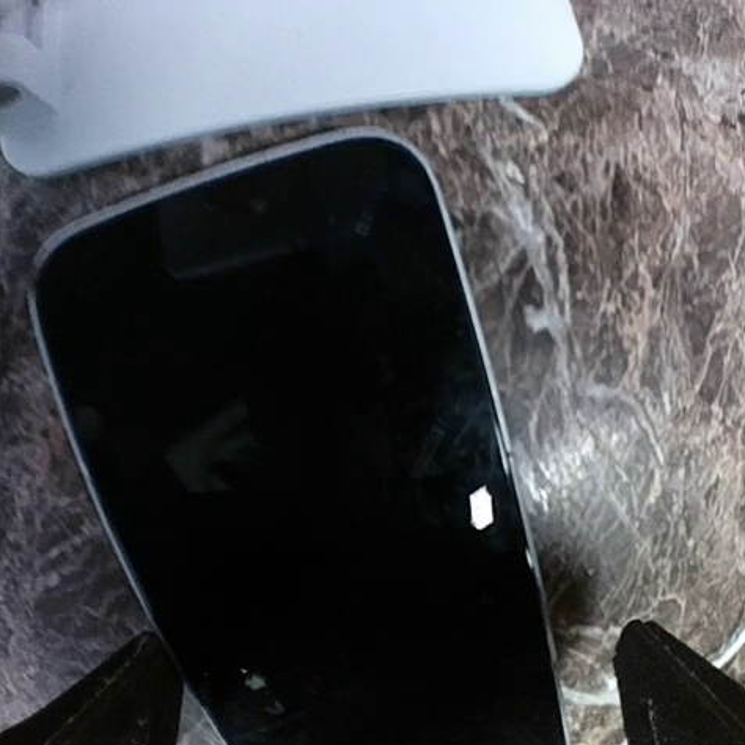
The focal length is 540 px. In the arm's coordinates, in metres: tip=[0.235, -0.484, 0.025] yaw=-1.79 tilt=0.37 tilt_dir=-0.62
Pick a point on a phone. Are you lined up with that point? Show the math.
Phone: at (260, 333)
Where the gripper would land: (398, 655)
Error right in the picture ≈ -0.022 m
Error up in the picture ≈ 0.063 m
Picture right, in the arm's axes = (cos(yaw), sin(yaw)) = (cos(-1.79), sin(-1.79)) = (-0.217, -0.976)
Picture up, in the arm's axes = (-sin(yaw), cos(yaw)) = (0.976, -0.217)
Move = error right * picture right + error up * picture up = -0.022 * (-0.217, -0.976) + 0.063 * (0.976, -0.217) = (0.066, 0.008) m
Target = tip + move = (0.235, -0.484) + (0.066, 0.008) = (0.301, -0.476) m
Distance to move = sqrt(0.066^2 + 0.008^2) = 0.066 m
Lined up (within 0.02 m)? 0.066 >= 0.02, so no
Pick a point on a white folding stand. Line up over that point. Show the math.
White folding stand: at (80, 82)
Where the gripper would land: (398, 655)
Error right in the picture ≈ -0.055 m
Error up in the picture ≈ 0.110 m
Picture right, in the arm's axes = (cos(yaw), sin(yaw)) = (cos(-1.79), sin(-1.79)) = (-0.217, -0.976)
Picture up, in the arm's axes = (-sin(yaw), cos(yaw)) = (0.976, -0.217)
Move = error right * picture right + error up * picture up = -0.055 * (-0.217, -0.976) + 0.110 * (0.976, -0.217) = (0.119, 0.030) m
Target = tip + move = (0.235, -0.484) + (0.119, 0.030) = (0.354, -0.454) m
Distance to move = sqrt(0.119^2 + 0.030^2) = 0.123 m
Lined up already (within 0.02 m)? 0.123 >= 0.02, so no
